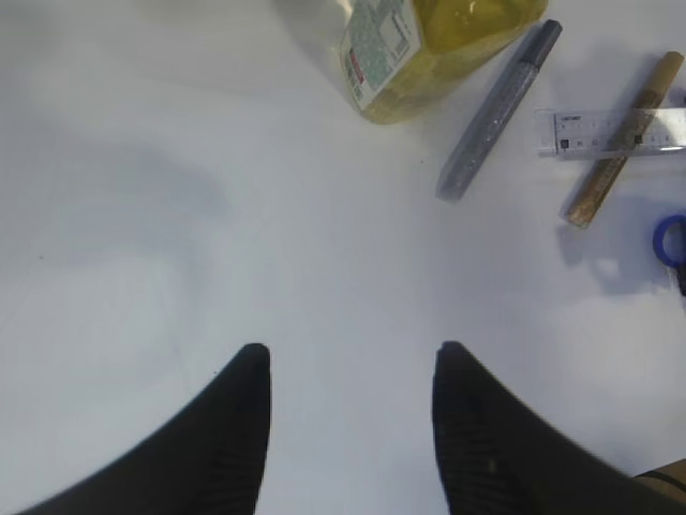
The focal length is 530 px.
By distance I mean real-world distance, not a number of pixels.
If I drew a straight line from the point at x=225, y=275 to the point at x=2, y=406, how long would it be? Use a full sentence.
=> The distance from the point at x=225, y=275 to the point at x=2, y=406 is 135 mm.
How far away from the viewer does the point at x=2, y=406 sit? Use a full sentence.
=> The point at x=2, y=406 lies at roughly 285 mm from the camera.
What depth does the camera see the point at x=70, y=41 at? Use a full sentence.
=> The point at x=70, y=41 has a depth from the camera of 295 mm.
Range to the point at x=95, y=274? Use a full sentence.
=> The estimated depth of the point at x=95, y=274 from the camera is 294 mm.
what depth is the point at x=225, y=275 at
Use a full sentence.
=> Seen from the camera, the point at x=225, y=275 lies at a depth of 305 mm.
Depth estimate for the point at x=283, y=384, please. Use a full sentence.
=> The camera depth at the point at x=283, y=384 is 308 mm.
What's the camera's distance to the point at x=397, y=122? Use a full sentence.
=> The estimated depth of the point at x=397, y=122 from the camera is 323 mm.
